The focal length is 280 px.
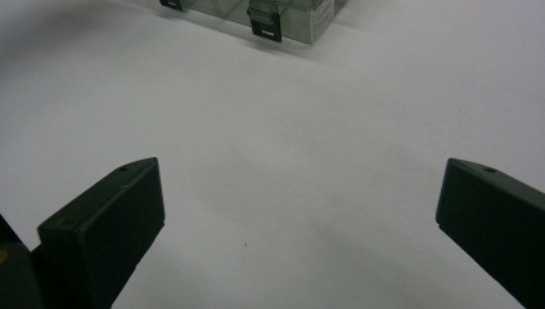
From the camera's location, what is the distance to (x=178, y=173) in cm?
19.0

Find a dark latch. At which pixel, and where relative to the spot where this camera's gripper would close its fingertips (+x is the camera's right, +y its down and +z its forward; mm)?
(265,21), offset (-14, -110, 100)

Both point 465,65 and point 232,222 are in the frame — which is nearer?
point 232,222

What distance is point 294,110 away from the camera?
0.20 metres

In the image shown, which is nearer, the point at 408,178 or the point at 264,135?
the point at 408,178

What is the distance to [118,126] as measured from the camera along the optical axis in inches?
8.63

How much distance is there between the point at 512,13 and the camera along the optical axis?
206 millimetres

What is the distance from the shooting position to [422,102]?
0.18 metres

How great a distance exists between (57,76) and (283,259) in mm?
271

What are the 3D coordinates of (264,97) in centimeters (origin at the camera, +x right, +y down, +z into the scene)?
(-0.5, -4.3, 20.8)

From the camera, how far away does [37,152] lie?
221 millimetres

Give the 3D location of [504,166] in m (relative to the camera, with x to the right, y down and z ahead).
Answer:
(0.131, 0.007, 0.156)

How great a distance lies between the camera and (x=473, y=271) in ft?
0.44

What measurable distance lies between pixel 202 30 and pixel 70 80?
0.13 metres

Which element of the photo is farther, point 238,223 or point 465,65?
point 465,65

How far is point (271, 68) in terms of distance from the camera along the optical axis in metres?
0.22

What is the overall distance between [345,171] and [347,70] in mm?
83

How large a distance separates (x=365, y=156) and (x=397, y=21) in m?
0.13

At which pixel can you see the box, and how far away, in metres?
(302, 13), 0.197 metres
